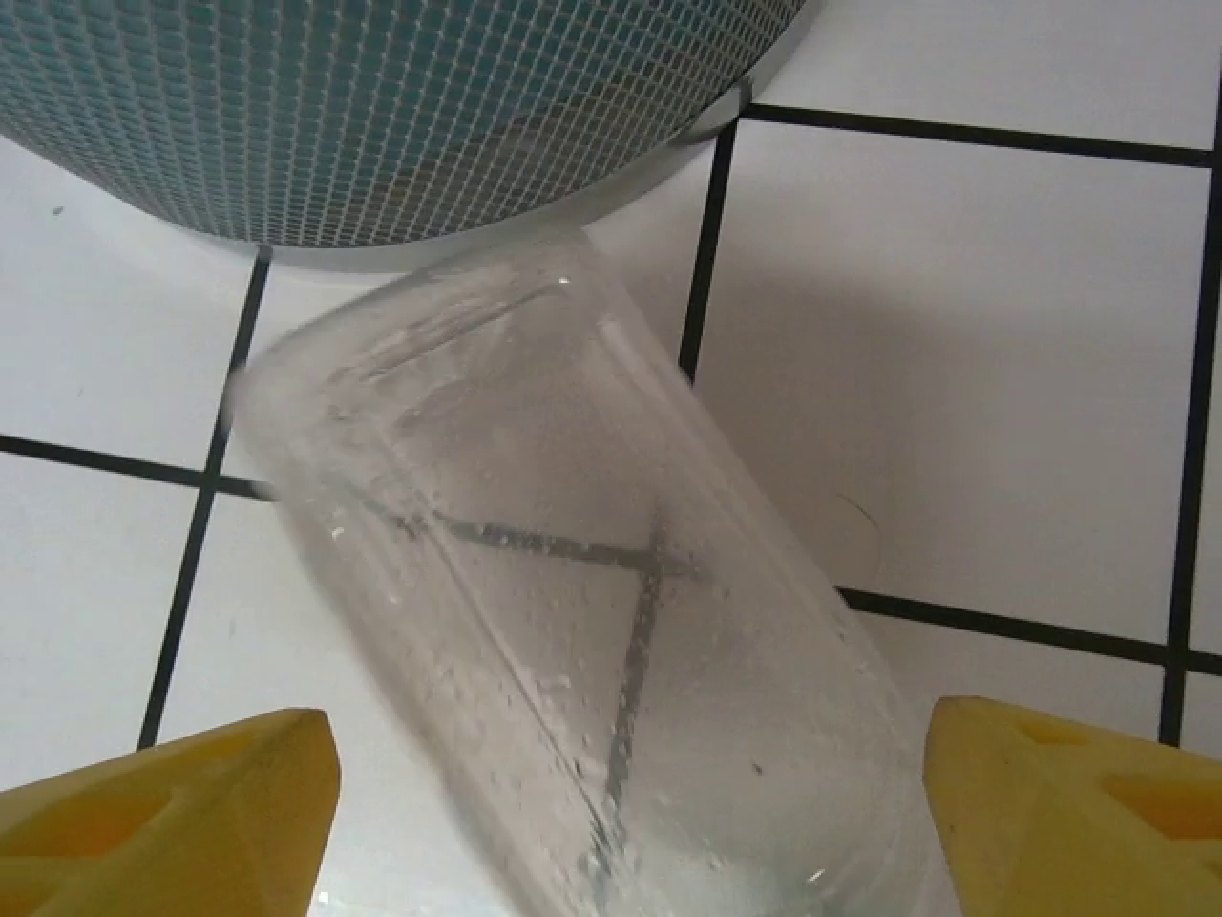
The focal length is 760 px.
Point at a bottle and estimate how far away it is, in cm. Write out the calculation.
Location: (652, 705)
Endpoints: (418, 737), (781, 523)
Size in pixels = sqrt((781 - 418)^2 + (737 - 523)^2) = 421 px
Actual size ≈ 8.5 cm
Depth = focal length * actual size / size in pixels = 760 * 8.5 / 421 = 15.3 cm
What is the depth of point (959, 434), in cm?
15.0
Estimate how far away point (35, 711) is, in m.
0.162
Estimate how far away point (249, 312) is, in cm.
17.0
